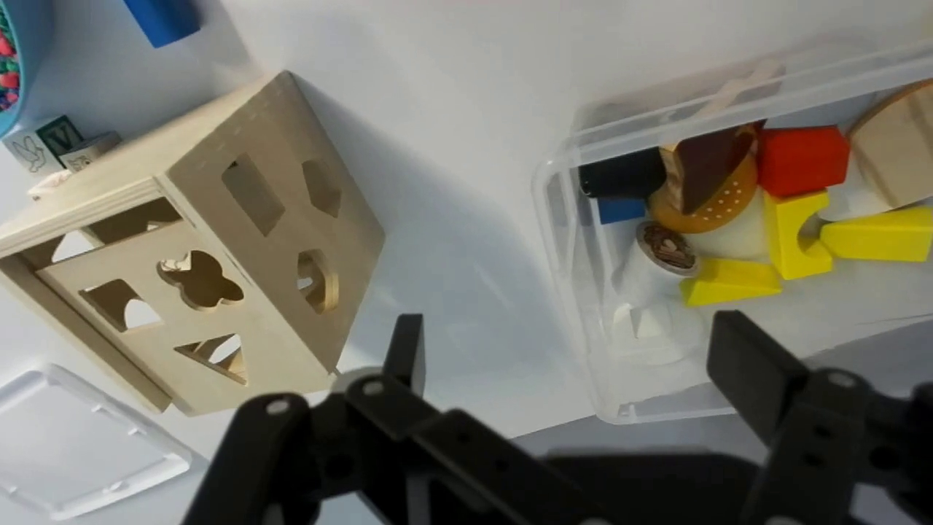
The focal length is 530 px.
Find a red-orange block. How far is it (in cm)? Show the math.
Pixel: (805, 152)
Endpoints: (802, 128), (805, 192)
Size in the image = √((805 - 802)² + (192 - 128)²) = 64 px
Actual size ≈ 3.9 cm
Distance = focal length × actual size / size in the image = 530 × 3.9 / 64 = 32.3 cm
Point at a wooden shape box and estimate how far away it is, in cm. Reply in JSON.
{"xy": [221, 214], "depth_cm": 25.8}
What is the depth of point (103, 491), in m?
0.733
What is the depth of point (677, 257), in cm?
36.2
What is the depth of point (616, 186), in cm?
31.8
